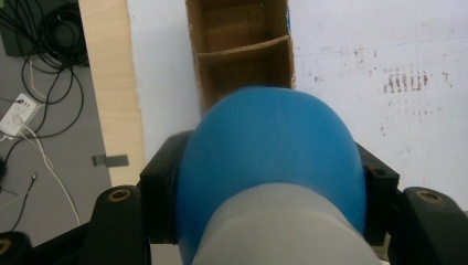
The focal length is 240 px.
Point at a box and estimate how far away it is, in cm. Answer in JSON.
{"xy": [240, 29], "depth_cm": 38.8}
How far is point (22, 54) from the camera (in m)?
1.040
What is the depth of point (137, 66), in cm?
41.1
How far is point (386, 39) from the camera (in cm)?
38.8
